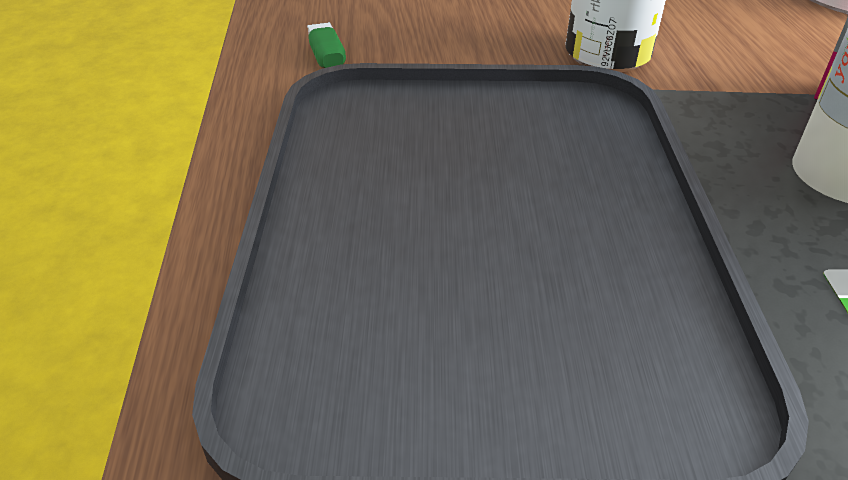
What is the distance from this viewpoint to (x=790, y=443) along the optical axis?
0.829 feet

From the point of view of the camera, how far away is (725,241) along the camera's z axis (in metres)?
0.335

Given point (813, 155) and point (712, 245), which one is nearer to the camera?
point (712, 245)

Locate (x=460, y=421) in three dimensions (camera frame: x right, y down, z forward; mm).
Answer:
(14, 69, 269)

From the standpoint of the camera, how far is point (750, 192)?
0.383 metres

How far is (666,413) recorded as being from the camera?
0.272 metres

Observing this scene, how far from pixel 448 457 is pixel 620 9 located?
32.3cm

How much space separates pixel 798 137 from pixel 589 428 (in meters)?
0.263

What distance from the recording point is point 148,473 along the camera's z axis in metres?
0.258

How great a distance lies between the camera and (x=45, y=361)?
1.051 m

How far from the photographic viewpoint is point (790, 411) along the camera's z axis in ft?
0.863

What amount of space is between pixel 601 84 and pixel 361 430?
11.82 inches

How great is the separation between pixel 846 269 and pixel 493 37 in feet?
0.967

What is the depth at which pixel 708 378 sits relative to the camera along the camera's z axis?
0.285 meters

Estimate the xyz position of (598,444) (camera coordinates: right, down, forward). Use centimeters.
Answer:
(6.5, 7.6, 26.2)

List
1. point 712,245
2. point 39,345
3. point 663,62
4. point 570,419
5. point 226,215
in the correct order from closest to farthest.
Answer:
point 570,419
point 712,245
point 226,215
point 663,62
point 39,345

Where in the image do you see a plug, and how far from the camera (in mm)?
(326, 45), 484 mm

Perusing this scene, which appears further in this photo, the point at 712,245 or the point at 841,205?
the point at 841,205
